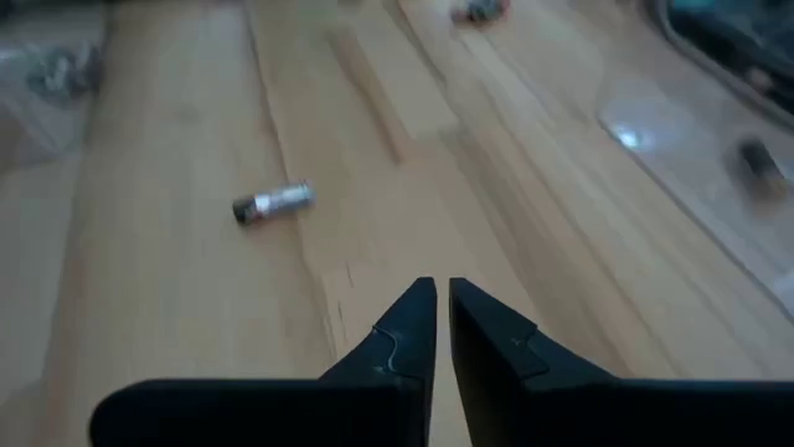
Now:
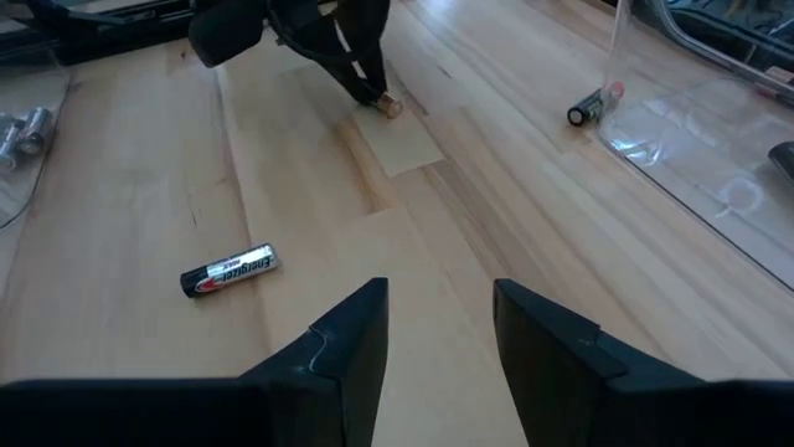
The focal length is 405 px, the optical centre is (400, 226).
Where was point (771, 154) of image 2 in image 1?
[739, 148]
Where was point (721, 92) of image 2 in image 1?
[709, 90]
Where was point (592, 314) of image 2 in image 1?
[574, 263]
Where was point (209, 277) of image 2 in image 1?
[257, 208]
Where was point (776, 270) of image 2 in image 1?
[725, 241]
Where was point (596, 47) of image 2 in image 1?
[605, 38]
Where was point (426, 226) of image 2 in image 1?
[442, 181]
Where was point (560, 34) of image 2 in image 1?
[574, 21]
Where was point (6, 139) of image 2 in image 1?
[62, 71]
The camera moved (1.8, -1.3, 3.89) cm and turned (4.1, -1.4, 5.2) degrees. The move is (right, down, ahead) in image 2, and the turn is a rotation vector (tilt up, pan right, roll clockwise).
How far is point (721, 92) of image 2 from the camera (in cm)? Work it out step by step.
Same point in image 1: (709, 90)
Lens distortion: small
Corrected for the turn = (709, 90) rotated by (-4.1, 1.4, -5.2) degrees = (705, 92)
Disparity in x = 705 - 721 = -16 px
Pixels from centre = 705 - 400 = 305 px
Depth = (focal length * move right - pixels from centre * move ahead) / disparity = (405 * 1.8 - 305 * 3.89) / (-16) = (729 - 1186.45) / (-16) = -457.45 / (-16) = 28.6 cm
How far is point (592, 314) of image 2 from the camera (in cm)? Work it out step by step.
Same point in image 1: (574, 263)
Lens distortion: small
Corrected for the turn = (574, 263) rotated by (-4.1, 1.4, -5.2) degrees = (591, 276)
Disparity in y = 276 - 314 = -38 px
Pixels from centre = 276 - 226 = 50 px
Depth = (focal length * move down - pixels from centre * move ahead) / disparity = (405 * (-1.3) - 50 * 3.89) / (-38) = (-526.5 - 194.5) / (-38) = -721 / (-38) = 19.0 cm
